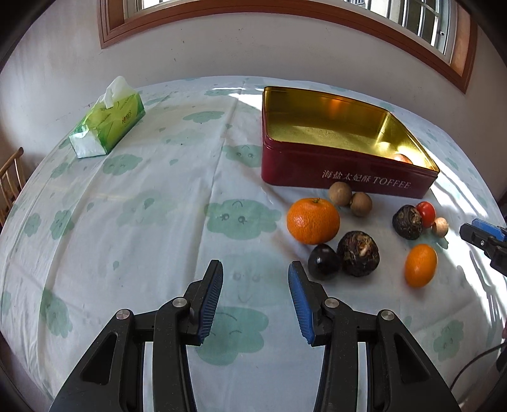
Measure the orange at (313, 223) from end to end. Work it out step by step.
Actual size ≈ 3.5 cm
Edges: (313, 198), (313, 244)
Size in pixels = 244 - 198 = 46 px
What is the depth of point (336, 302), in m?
0.074
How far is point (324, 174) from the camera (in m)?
0.180
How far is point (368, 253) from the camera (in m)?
0.127
